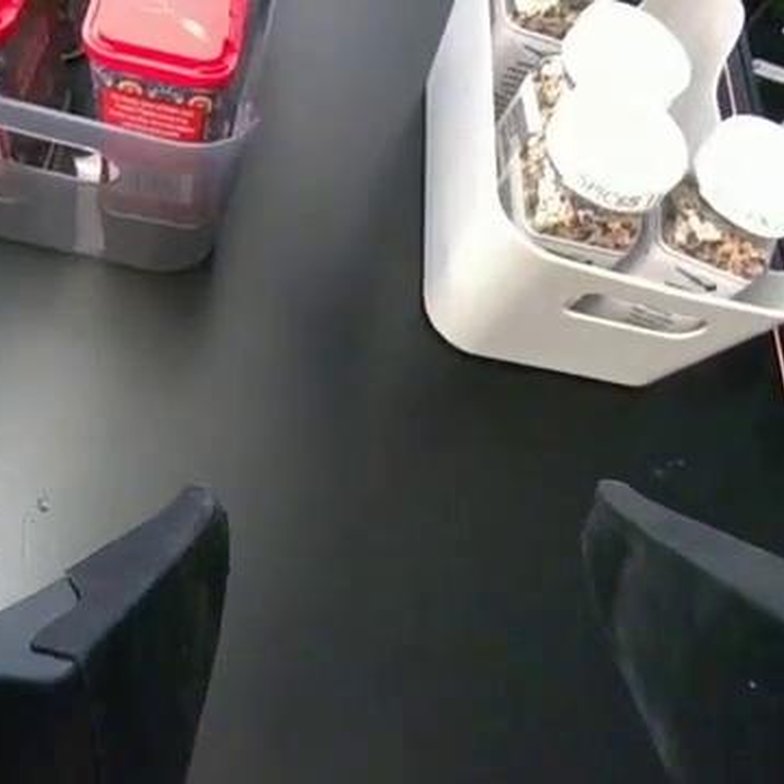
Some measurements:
<question>Told to pick the object farther left in the photo, which should the robot choose: the white-capped spice jar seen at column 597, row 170 or the white cap seen at column 761, row 175?</question>
<answer>the white-capped spice jar</answer>
<question>Between the claim that the white cap seen at column 761, row 175 is further left than the white-capped spice jar and the claim that the white-capped spice jar is further left than the white cap seen at column 761, row 175, which is mistaken, the first claim or the second claim?</question>
<answer>the first claim</answer>
